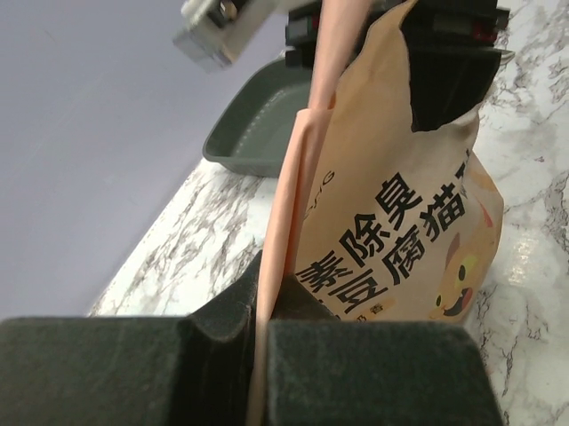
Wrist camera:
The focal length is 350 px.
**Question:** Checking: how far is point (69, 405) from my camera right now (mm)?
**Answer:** 29 millimetres

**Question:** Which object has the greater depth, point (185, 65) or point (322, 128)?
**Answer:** point (185, 65)

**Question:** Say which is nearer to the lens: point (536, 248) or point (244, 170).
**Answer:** point (536, 248)

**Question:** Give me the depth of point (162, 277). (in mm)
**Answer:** 579 millimetres

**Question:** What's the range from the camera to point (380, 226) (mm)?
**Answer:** 171 millimetres

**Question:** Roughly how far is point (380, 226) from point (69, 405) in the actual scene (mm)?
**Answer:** 156 millimetres

